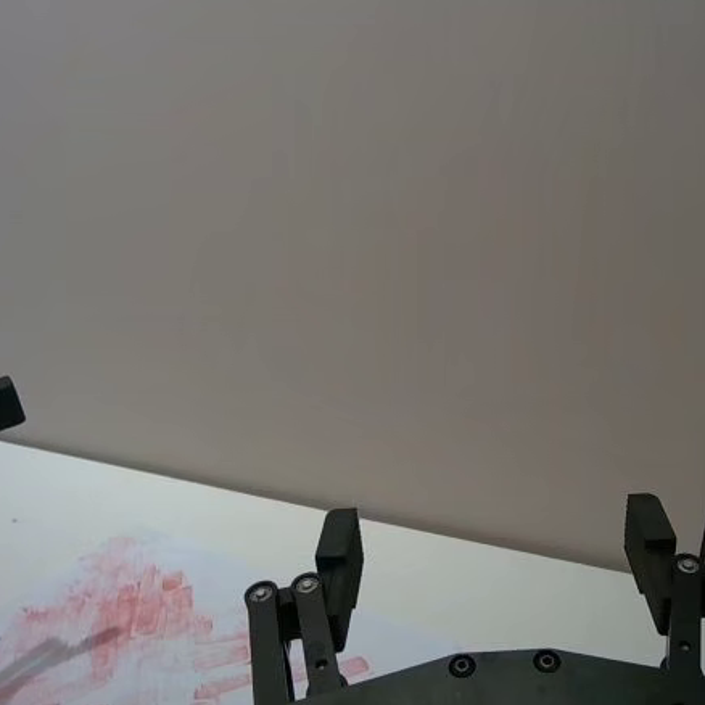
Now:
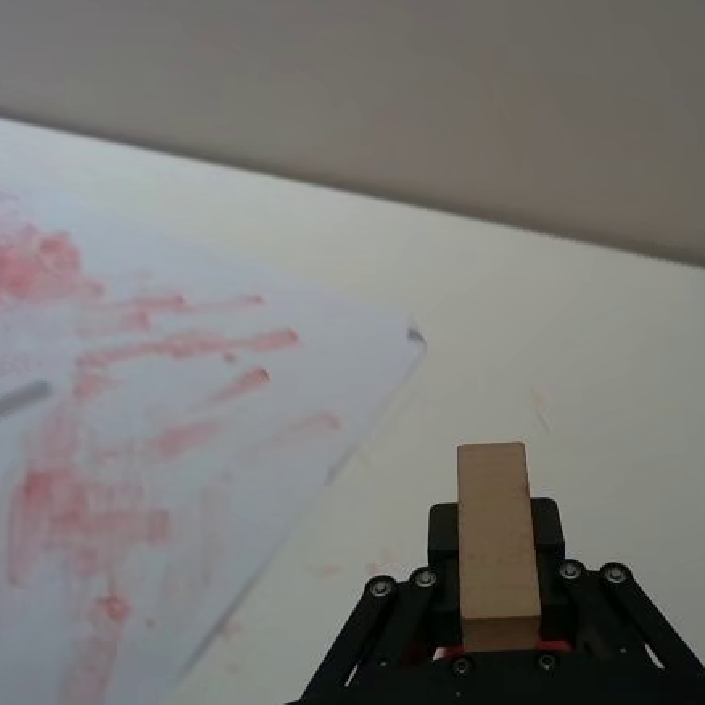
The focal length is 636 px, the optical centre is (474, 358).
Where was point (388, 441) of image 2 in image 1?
out of view
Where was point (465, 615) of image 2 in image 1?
out of view
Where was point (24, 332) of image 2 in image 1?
[152, 667]
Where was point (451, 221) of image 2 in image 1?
[483, 551]
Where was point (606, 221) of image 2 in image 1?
[606, 549]
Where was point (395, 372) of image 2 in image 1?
hidden
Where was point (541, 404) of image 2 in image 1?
out of view
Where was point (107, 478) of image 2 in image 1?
out of view
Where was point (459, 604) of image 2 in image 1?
out of view
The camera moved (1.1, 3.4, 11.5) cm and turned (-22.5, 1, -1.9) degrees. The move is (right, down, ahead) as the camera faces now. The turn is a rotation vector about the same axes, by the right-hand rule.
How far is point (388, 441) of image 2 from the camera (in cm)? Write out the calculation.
Same point in image 1: out of view, so can't triangulate
Estimated depth ≈ 26.8 cm
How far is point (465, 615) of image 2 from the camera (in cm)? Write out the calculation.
Same point in image 1: out of view, so can't triangulate
Estimated depth ≈ 14.0 cm
